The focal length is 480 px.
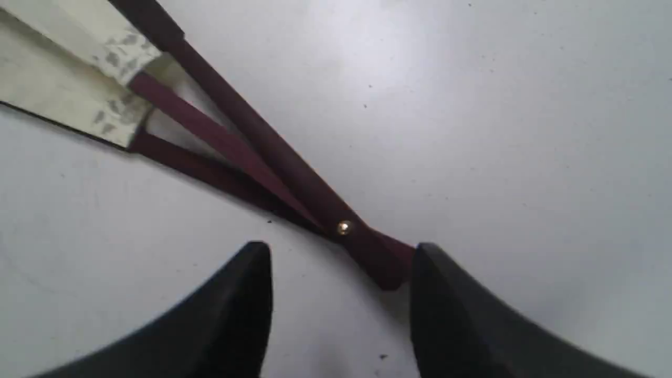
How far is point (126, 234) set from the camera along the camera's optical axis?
21.7 cm

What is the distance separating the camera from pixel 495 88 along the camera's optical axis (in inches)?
7.35

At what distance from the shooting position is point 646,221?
0.539ft

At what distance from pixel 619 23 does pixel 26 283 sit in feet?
0.910

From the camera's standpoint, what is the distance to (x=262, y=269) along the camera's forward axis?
0.344 feet

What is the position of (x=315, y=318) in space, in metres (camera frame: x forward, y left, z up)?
(0.189, 0.010, -0.062)

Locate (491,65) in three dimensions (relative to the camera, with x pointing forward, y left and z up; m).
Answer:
(0.189, -0.059, 0.039)

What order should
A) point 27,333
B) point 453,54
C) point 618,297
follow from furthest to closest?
point 27,333 > point 453,54 > point 618,297

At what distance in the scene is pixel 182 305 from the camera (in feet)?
0.275

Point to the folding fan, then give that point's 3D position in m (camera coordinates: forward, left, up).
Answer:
[235,147], at (0.196, 0.043, 0.007)

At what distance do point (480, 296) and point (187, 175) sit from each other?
157mm

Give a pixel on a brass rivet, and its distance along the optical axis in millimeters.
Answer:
(343,227), 183 millimeters

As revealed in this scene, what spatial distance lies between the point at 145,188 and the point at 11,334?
93 millimetres

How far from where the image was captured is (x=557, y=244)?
0.563 ft

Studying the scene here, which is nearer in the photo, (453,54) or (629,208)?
(629,208)

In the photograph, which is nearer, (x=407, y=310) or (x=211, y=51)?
(x=407, y=310)

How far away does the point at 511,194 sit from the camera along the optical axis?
17.9 centimetres

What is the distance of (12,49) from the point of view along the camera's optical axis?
0.835ft

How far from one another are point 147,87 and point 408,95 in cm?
11.2
